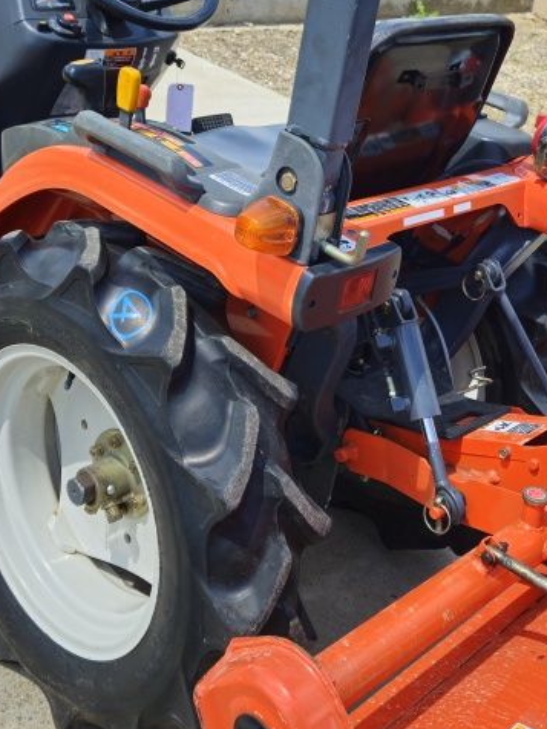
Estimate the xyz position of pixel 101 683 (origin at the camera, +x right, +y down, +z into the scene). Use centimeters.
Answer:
(-32, 58, 211)

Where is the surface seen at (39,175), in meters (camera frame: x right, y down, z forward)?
(-0.47, -0.38, 2.19)

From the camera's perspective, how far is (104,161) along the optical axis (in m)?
2.07

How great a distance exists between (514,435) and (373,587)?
2.67 ft

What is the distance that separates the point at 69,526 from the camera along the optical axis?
239 centimetres

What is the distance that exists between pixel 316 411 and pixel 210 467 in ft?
1.27

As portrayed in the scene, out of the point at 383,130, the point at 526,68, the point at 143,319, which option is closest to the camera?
the point at 143,319

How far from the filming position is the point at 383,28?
2.05 m

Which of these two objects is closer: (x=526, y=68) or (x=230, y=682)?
(x=230, y=682)

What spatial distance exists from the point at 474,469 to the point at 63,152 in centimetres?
101

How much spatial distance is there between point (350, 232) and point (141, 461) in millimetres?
523

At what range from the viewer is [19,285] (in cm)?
205

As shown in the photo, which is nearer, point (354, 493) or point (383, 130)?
point (383, 130)

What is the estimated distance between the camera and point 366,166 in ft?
7.57

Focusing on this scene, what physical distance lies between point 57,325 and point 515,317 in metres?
1.17

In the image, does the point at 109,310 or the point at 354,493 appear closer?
the point at 109,310

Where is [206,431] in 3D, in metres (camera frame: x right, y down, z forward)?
(-0.11, 0.11, 1.82)

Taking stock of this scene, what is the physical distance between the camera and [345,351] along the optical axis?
2067 mm

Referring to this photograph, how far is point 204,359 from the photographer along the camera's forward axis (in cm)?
184

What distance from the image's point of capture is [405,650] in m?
1.70

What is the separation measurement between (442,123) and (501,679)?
3.82 ft

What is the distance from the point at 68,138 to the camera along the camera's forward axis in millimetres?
2289

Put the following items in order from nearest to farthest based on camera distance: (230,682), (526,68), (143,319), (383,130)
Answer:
1. (230,682)
2. (143,319)
3. (383,130)
4. (526,68)
